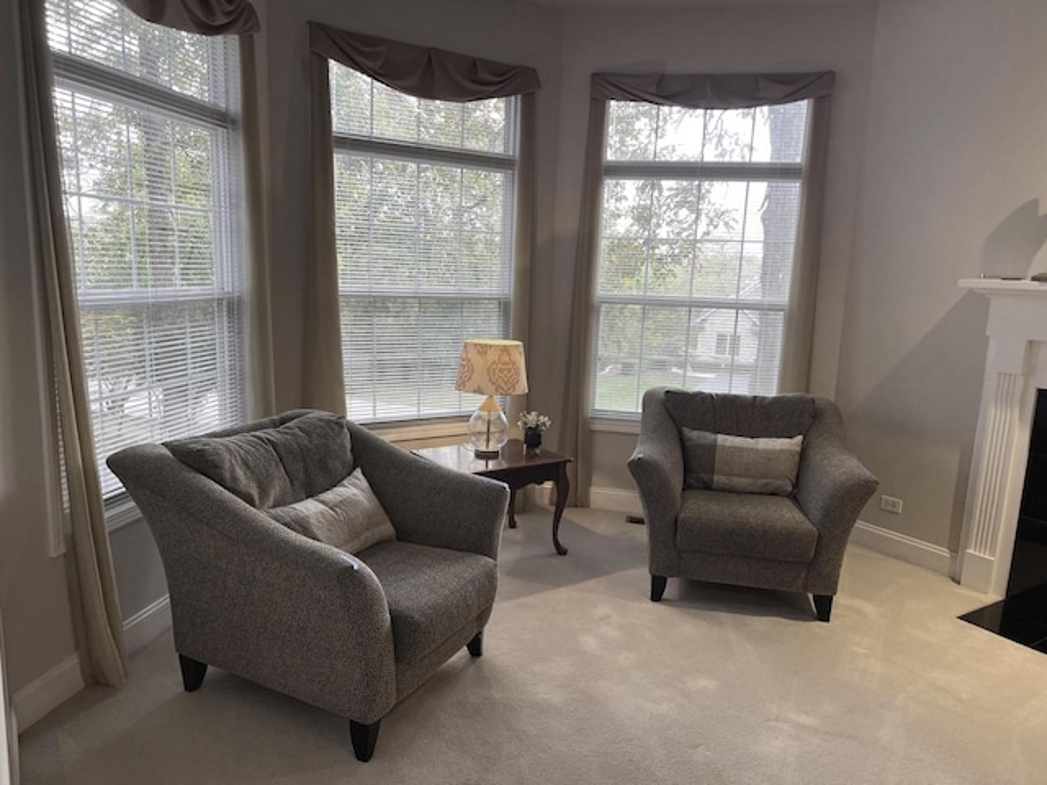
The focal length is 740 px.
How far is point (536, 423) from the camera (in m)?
3.750
